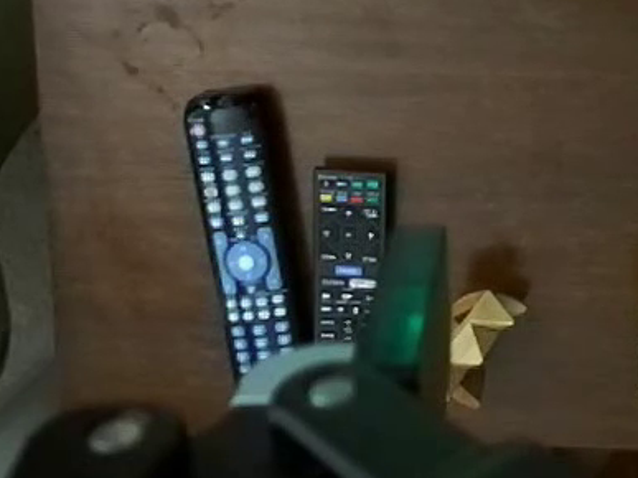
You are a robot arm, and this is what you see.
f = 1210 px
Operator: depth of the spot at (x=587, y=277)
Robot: 29.4 in from the camera.
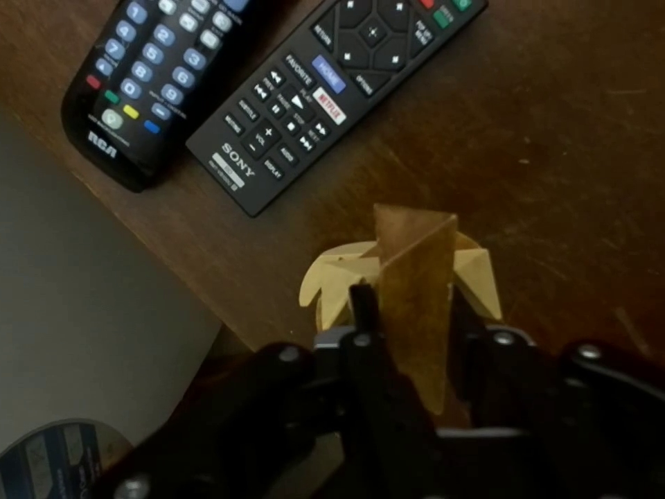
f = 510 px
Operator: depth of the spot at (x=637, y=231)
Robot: 9.2 in from the camera.
